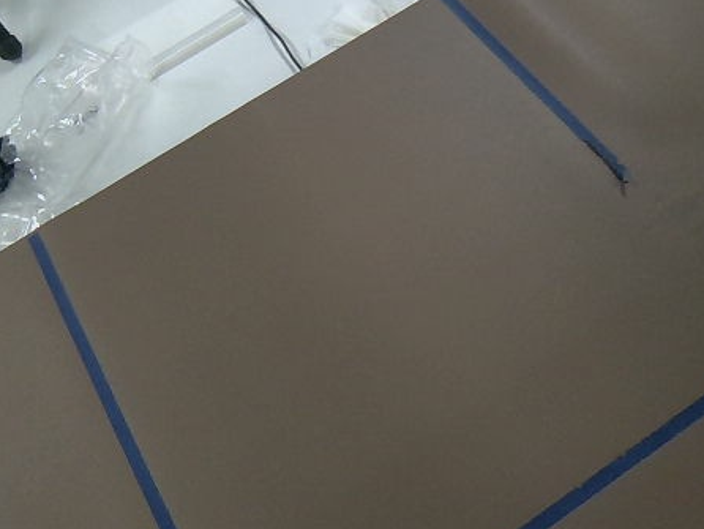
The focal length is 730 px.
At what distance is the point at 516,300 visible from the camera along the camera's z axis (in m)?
0.513

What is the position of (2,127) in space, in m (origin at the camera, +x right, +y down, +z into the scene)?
(-0.374, -0.147, 0.794)

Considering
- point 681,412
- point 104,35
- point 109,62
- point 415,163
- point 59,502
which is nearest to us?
point 681,412

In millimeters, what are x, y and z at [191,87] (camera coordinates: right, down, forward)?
(-169, -186, 779)

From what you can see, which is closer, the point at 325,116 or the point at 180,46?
the point at 325,116

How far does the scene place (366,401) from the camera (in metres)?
0.500

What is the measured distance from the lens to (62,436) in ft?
1.721

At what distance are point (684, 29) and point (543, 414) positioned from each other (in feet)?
1.115

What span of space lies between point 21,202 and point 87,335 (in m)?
0.242

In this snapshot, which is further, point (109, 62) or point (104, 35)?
point (104, 35)

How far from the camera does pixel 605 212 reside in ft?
1.743

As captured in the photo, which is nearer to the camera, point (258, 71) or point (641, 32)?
point (641, 32)

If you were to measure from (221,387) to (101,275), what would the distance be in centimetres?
14.1

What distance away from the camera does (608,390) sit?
477 mm

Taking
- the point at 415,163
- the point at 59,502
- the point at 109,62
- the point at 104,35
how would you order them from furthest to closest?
the point at 104,35
the point at 109,62
the point at 415,163
the point at 59,502

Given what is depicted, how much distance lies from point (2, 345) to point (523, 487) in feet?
1.301

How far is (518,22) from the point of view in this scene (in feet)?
2.027

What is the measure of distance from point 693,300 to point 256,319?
305 mm

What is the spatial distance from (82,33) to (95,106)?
14.8cm

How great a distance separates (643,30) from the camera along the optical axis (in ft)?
1.948

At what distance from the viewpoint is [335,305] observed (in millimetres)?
534

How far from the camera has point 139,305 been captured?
1.837 feet

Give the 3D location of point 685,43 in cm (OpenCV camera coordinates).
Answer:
(26.7, -17.7, 58.3)
